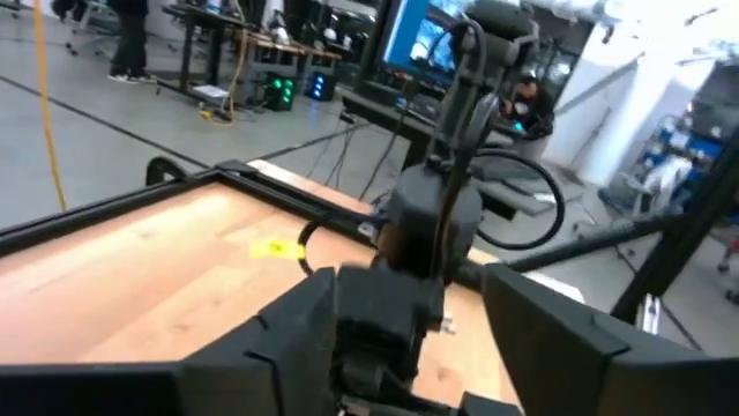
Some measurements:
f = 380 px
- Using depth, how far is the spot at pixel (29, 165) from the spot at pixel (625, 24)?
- 5.87 m
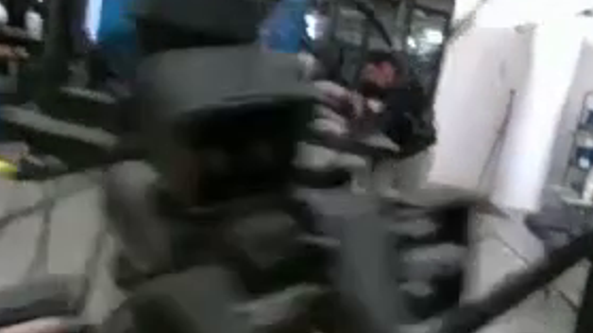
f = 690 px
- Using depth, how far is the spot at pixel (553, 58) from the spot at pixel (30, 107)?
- 4.78 m
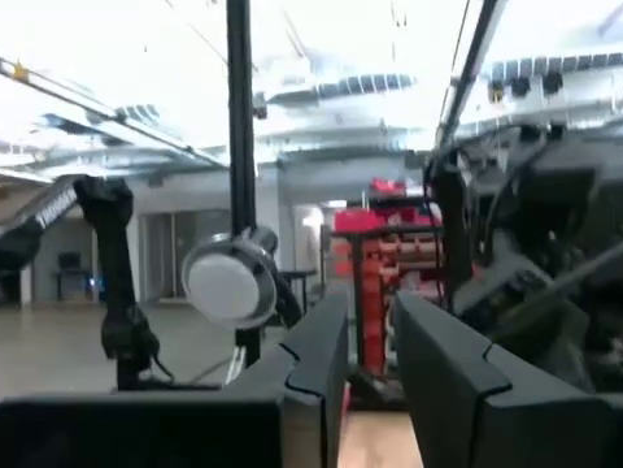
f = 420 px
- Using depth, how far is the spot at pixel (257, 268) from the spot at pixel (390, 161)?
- 4.60 m
